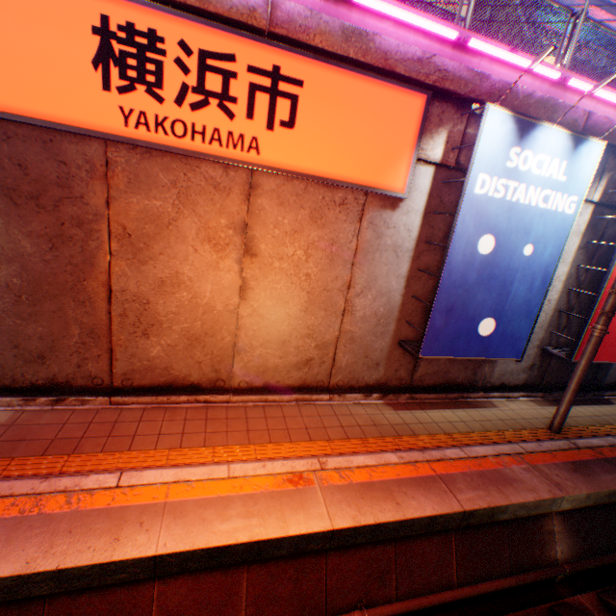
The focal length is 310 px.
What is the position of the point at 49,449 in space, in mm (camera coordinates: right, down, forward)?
(-3563, 1957, 4246)

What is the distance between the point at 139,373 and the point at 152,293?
4.94 ft

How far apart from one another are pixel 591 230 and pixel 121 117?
372 inches

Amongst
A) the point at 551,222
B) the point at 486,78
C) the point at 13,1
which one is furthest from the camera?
the point at 551,222

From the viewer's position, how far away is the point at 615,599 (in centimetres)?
461

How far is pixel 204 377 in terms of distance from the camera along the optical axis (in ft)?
18.8

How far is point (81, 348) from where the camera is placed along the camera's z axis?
199 inches

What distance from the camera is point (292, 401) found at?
245 inches

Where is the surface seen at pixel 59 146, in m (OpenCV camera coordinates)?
(-3.37, -2.19, 4.18)

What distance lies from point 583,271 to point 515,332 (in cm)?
277

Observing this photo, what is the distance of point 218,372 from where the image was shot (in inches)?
227

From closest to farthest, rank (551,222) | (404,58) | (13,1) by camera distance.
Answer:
1. (13,1)
2. (404,58)
3. (551,222)

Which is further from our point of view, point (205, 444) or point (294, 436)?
point (294, 436)

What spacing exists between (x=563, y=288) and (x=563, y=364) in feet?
7.40

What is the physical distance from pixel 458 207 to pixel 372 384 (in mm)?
3906

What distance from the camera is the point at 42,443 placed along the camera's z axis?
171 inches

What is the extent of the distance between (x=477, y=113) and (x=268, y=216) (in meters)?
4.15

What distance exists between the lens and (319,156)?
16.1ft

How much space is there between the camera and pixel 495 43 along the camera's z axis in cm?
550

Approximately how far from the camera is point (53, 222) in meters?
4.43

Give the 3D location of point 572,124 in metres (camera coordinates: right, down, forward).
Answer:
(4.98, -3.46, 5.80)

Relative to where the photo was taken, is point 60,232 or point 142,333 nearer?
point 60,232

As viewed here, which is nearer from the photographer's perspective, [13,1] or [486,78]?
[13,1]
